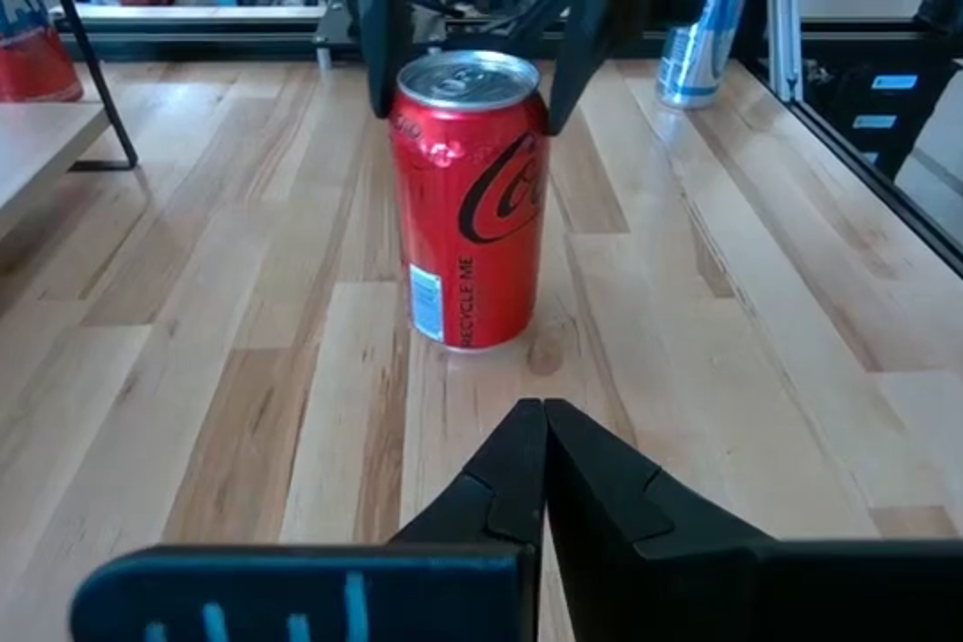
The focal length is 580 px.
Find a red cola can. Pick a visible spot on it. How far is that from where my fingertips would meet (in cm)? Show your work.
Where the fingertips would meet: pixel (546, 427), depth ≈ 11.0 cm
Red cola can: pixel (471, 113), depth ≈ 20.5 cm
Forward = object depth − fingertip depth = 20.5 − 11.0 = 9.5 cm
Right of the fingertips ≈ -1.8 cm
Down from the fingertips ≈ -9.5 cm
Distance = √(forward² + right² + down²) = √(9.5² + (-1.8)² + (-9.5)²) = 13.6 cm
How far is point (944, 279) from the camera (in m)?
0.333
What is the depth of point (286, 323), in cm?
29.6
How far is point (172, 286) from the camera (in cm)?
31.6
